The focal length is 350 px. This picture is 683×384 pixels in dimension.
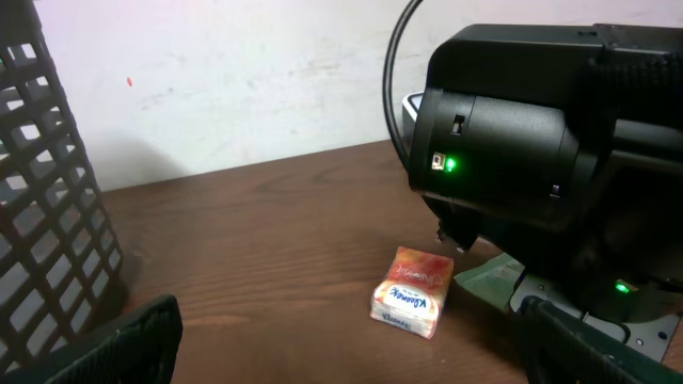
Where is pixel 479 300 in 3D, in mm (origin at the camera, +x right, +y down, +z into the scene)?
(122, 97, 310)

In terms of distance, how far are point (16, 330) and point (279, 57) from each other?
0.463 meters

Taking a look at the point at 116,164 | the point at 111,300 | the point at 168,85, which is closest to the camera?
the point at 111,300

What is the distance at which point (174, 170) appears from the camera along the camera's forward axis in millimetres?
608

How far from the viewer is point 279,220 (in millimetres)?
462

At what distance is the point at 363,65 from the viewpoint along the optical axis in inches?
22.86

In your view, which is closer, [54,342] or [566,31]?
[566,31]

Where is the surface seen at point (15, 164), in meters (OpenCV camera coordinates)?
(-0.215, -0.018, 0.225)

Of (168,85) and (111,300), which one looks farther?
(168,85)

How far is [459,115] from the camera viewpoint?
12.4cm

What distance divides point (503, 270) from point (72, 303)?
37.1cm

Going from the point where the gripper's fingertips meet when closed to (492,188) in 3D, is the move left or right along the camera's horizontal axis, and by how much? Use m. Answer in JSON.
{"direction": "right", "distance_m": 0.055}

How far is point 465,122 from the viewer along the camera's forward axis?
0.403 ft

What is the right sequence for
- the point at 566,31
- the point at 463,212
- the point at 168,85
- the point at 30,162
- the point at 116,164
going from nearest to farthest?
the point at 566,31, the point at 463,212, the point at 30,162, the point at 168,85, the point at 116,164

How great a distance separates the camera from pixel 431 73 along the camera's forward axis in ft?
0.420

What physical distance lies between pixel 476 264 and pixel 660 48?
0.278 m

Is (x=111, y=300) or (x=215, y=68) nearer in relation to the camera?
(x=111, y=300)

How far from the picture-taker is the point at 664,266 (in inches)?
4.97

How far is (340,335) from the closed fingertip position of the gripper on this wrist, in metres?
0.221

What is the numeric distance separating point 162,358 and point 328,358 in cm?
21.5

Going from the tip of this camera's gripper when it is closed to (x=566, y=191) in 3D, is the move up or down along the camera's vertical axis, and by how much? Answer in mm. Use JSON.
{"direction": "up", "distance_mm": 34}

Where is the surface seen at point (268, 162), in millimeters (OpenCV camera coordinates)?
(-136, -54, 626)

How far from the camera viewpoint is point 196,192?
0.560 meters

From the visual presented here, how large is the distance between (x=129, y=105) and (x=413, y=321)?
1.756 ft

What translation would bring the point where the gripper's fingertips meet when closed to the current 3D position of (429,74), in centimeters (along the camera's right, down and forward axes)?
(3.3, -7.8, 3.4)

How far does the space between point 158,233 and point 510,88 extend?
479mm

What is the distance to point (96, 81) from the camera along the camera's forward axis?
0.521 metres
